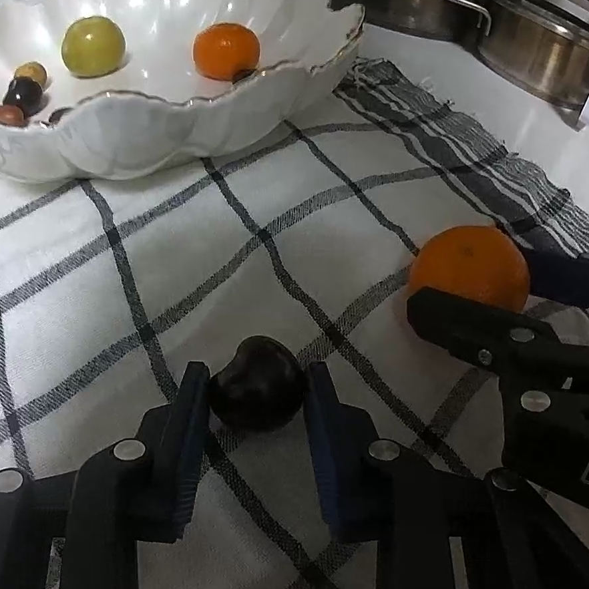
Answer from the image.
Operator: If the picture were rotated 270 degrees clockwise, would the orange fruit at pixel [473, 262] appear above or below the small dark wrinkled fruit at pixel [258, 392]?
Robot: above
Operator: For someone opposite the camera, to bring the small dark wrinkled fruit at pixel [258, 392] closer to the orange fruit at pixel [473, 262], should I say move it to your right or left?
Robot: left
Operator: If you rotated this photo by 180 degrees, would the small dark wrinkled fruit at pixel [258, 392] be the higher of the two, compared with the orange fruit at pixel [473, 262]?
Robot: yes
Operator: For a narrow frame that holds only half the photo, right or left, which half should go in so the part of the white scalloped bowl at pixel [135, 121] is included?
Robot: left
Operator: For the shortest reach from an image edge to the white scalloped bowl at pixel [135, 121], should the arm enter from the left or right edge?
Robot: left
